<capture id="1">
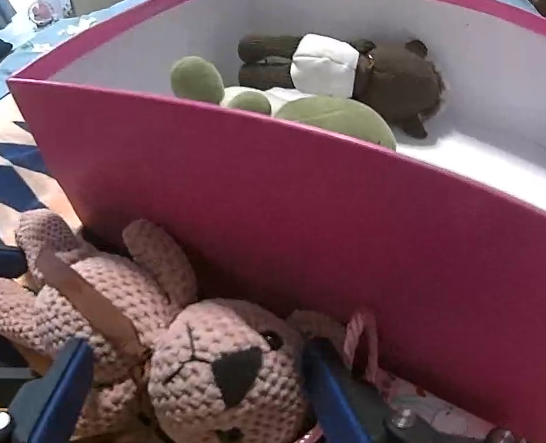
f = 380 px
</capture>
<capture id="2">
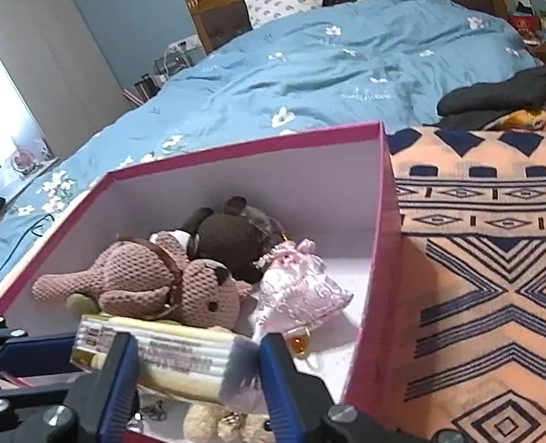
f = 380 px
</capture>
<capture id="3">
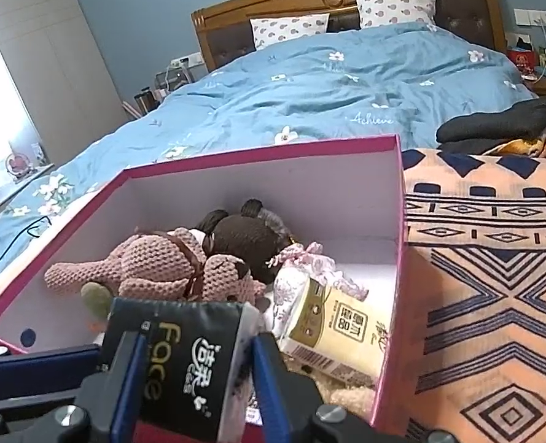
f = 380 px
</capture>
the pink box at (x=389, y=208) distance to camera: 319 mm
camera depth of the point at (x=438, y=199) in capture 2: 335 mm
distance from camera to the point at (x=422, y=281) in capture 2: 274 mm
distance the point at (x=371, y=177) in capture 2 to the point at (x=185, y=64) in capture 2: 2349 mm
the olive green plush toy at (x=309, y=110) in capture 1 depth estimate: 173 mm
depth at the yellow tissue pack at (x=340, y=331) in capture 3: 223 mm
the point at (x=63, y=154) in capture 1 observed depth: 157 mm
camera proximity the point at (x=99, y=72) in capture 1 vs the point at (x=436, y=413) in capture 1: The point at (x=436, y=413) in capture 1
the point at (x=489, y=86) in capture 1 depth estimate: 241 mm
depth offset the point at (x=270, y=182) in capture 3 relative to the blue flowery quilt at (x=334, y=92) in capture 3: -680 mm
